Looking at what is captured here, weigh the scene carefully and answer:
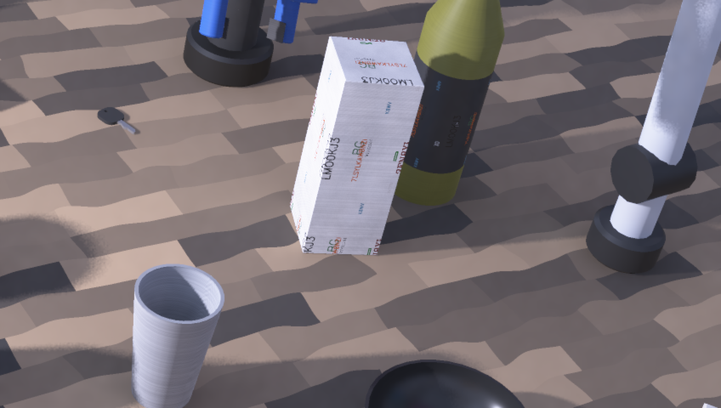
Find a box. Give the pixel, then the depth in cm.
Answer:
[354,145], 135.1 cm

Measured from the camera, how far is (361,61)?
1.33 meters

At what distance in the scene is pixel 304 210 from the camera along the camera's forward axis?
1416mm

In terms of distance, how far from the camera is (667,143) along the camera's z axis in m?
1.43

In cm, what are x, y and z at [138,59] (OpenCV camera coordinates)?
(-23.4, -15.2, 161.6)

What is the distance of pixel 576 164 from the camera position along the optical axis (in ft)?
5.37

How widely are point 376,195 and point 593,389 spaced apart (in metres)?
0.26

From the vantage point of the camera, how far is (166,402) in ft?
3.98

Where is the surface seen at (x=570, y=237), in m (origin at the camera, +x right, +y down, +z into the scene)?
(0.209, 0.033, 1.528)

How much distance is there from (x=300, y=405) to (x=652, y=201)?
16.52 inches

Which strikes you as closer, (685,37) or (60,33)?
(685,37)

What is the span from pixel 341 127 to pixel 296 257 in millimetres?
145

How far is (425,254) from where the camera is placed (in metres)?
1.46

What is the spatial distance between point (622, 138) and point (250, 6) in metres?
0.44

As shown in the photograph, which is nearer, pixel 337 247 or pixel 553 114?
pixel 337 247

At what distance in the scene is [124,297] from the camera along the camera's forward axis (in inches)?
51.86

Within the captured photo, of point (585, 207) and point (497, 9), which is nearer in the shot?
point (497, 9)

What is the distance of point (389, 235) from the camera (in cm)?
146.7
